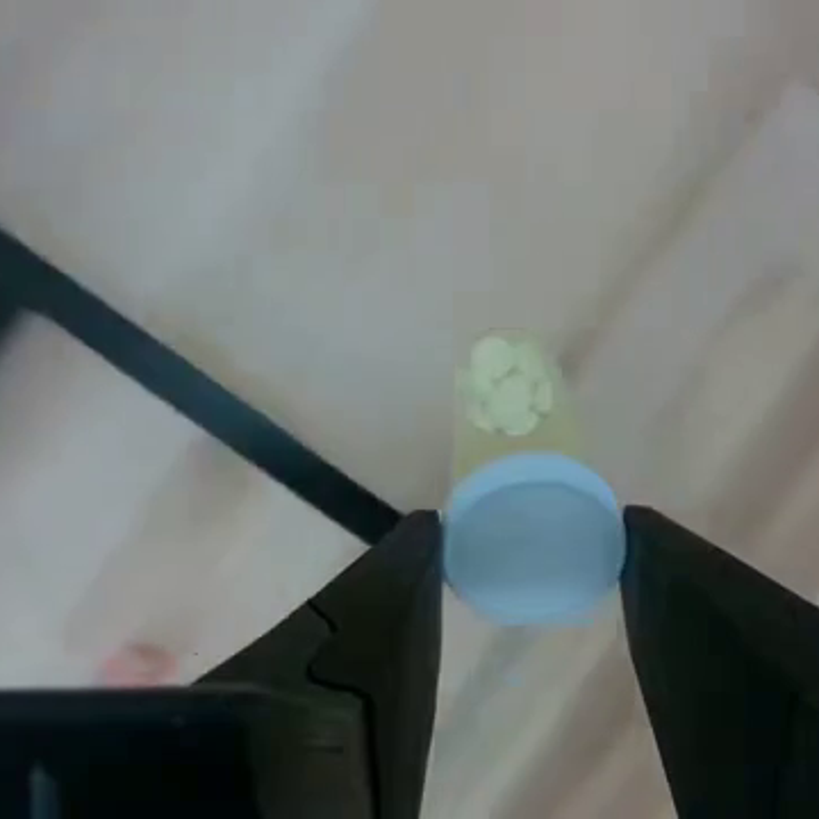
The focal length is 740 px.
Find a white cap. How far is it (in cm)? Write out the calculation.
Position in the image: (531, 519)
Opposite edges: (534, 453), (534, 622)
Size in pixels = 622 - 453 = 169 px
Physical size ~ 2.4 cm
Distance from the camera = focal length * physical size / size in pixels = 740 * 2.4 / 169 = 10.5 cm
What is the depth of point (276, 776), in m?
0.04
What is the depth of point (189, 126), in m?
0.20
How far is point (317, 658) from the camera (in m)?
0.06
